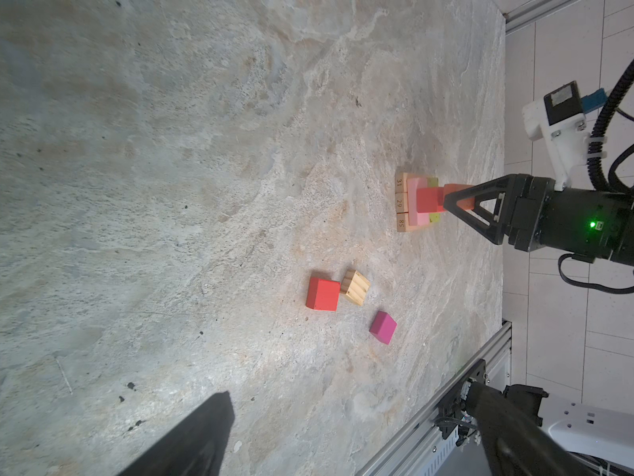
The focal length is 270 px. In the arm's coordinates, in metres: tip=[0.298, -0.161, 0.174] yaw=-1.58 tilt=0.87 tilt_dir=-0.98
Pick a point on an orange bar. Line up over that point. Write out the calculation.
Orange bar: at (467, 203)
Spot straight below the gripper: (206, 319)
Gap right in the image ≈ 0.280 m
Gap up in the image ≈ 0.106 m
Image right, in the arm's axes = (cos(yaw), sin(yaw)) = (cos(-1.58), sin(-1.58)) = (-0.009, -1.000)
Image up, in the arm's axes = (-sin(yaw), cos(yaw)) = (1.000, -0.009)
Move = gap right × image right + gap up × image up = 0.280 × (-0.009, -1.000) + 0.106 × (1.000, -0.009) = (0.103, -0.281) m
New position = tip + move = (0.298, -0.161) + (0.103, -0.281) = (0.401, -0.442) m
Length of the move = √(0.103² + (-0.281)²) = 0.299 m
Lined up already (within 0.02 m)? 0.299 ≥ 0.02, so no
